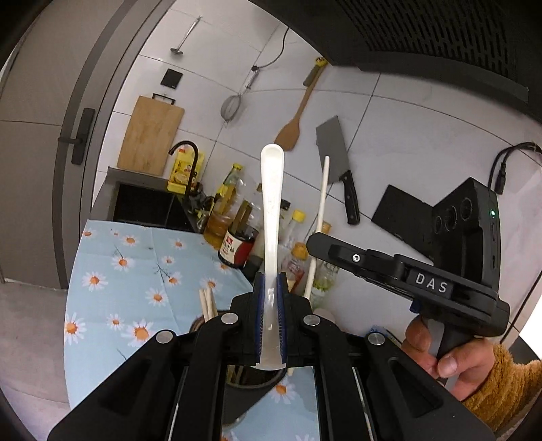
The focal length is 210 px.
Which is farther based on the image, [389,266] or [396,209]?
[396,209]

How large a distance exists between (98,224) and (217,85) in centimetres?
86.6

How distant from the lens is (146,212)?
91.3 centimetres

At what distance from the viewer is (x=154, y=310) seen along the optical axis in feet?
1.11

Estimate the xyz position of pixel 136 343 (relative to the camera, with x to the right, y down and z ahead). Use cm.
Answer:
(-22.6, 19.3, 25.2)

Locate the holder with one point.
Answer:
[251, 377]

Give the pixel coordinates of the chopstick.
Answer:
[322,204]

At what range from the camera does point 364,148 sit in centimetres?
43.9

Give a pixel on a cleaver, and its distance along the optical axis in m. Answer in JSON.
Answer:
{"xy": [335, 163], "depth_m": 0.483}

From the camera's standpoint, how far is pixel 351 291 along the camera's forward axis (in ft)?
1.41

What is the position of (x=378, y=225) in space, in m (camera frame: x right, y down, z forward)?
(0.222, -0.003, 0.400)

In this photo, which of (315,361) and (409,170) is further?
(409,170)

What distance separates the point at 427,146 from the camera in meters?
0.32

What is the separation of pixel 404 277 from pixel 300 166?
20.64 inches

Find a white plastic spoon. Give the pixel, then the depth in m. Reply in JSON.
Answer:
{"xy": [272, 210], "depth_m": 0.134}

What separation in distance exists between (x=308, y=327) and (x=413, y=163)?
1.405 feet

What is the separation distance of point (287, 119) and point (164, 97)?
2.092 feet

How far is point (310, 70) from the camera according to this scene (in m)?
0.59

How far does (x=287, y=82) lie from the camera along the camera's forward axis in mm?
682

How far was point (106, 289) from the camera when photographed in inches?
12.19

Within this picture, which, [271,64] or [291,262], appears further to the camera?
[271,64]
